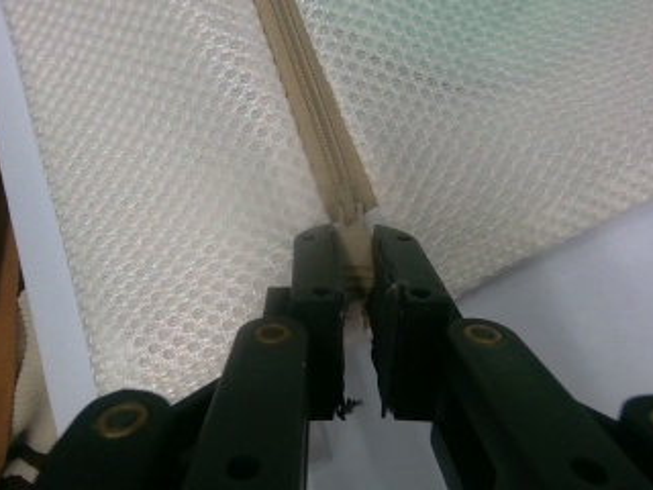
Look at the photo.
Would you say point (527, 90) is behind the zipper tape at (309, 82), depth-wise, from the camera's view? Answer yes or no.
Yes

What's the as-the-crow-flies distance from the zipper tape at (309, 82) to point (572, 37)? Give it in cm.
About 9.2 cm

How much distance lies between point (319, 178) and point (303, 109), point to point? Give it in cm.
About 1.9 cm

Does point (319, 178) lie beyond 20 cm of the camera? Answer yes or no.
No

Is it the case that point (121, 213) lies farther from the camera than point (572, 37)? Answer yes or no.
No

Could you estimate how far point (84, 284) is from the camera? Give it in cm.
About 12.3 cm

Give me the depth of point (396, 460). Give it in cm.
About 12.3 cm

